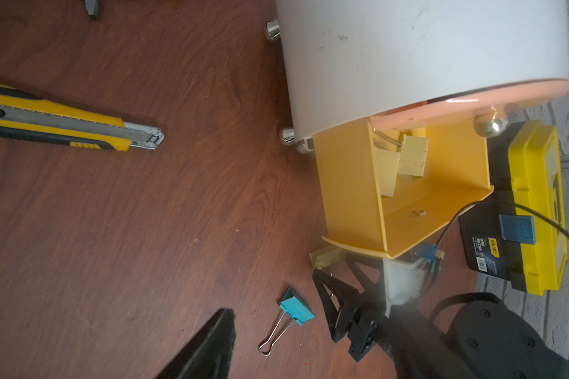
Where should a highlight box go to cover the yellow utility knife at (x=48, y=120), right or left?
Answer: Left.
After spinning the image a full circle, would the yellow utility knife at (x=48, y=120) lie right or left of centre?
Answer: Left.
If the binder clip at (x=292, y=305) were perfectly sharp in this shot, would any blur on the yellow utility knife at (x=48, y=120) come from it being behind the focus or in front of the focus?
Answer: In front of the focus.
